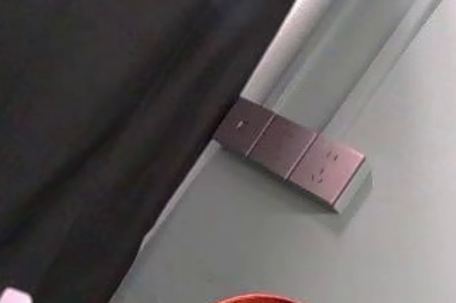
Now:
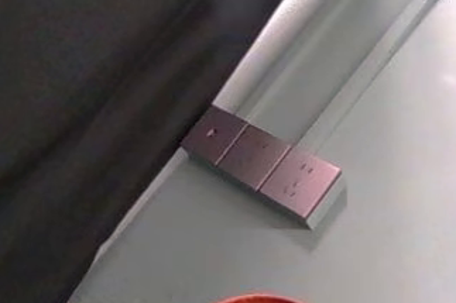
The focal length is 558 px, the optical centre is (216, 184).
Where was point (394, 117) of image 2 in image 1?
[416, 101]
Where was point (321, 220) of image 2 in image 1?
[347, 205]
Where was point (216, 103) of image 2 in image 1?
[244, 95]
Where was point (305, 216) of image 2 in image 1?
[332, 202]
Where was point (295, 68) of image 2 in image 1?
[319, 55]
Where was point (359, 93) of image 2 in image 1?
[381, 78]
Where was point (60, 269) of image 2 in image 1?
[109, 259]
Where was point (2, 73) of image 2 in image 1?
[44, 85]
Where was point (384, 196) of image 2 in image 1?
[408, 179]
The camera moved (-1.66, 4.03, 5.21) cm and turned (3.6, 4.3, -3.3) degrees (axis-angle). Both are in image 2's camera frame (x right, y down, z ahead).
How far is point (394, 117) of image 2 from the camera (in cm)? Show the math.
Same point in image 1: (416, 101)
Lens distortion: small
With the camera's turn undone = (416, 101) rotated by (-3.6, -4.3, 3.3) degrees = (372, 148)
Shift in y = 148 − 117 = 31 px
Pixels from centre = 148 − 184 = -36 px
Depth = (focal length × move down − pixels from centre × move ahead) ÷ shift = (558 × 4.03 − (-36) × 5.21) ÷ 31 = (2248.74 − (-187.56)) ÷ 31 = 2436.3 ÷ 31 = 78.6 cm
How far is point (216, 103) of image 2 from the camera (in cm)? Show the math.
Same point in image 1: (244, 95)
Lens distortion: small
With the camera's turn undone = (244, 95) rotated by (-3.6, -4.3, 3.3) degrees = (206, 131)
Shift in y = 131 − 103 = 28 px
Pixels from centre = 131 − 184 = -53 px
Depth = (focal length × move down − pixels from centre × move ahead) ÷ shift = (558 × 4.03 − (-53) × 5.21) ÷ 28 = (2248.74 − (-276.13)) ÷ 28 = 2524.87 ÷ 28 = 90.2 cm
